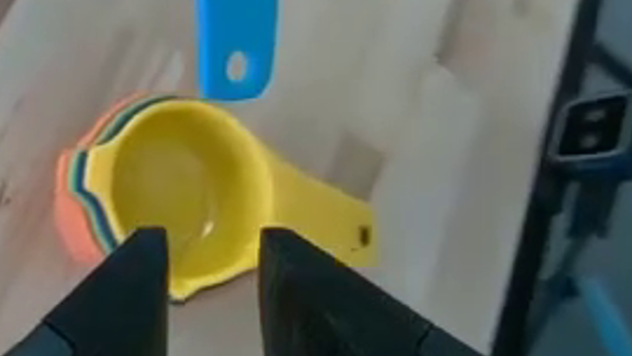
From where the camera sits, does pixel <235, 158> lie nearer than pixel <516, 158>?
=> Yep.
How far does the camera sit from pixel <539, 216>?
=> 492 mm.
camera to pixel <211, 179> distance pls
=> 321 mm.
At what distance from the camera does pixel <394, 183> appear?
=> 435 mm.
